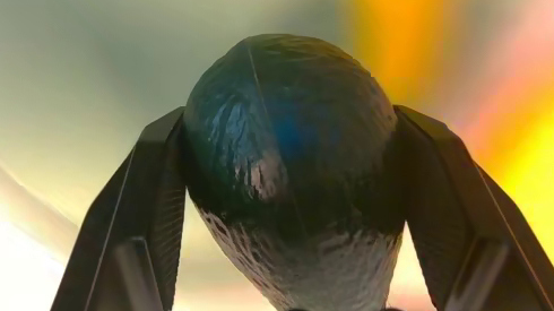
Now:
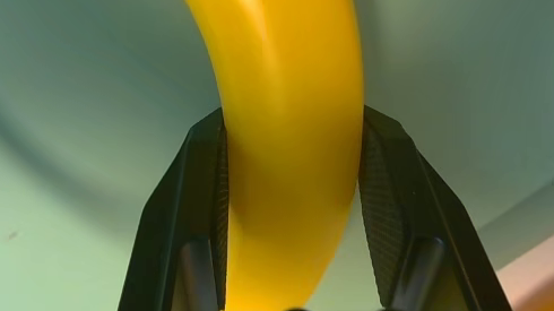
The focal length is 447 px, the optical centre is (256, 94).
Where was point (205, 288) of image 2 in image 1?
on the gripper
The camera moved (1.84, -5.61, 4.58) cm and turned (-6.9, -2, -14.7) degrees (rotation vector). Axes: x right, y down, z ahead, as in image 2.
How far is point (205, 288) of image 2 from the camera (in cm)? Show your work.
Match in image 1: it moves with the camera, so can't triangulate
Estimated depth ≈ 8.4 cm
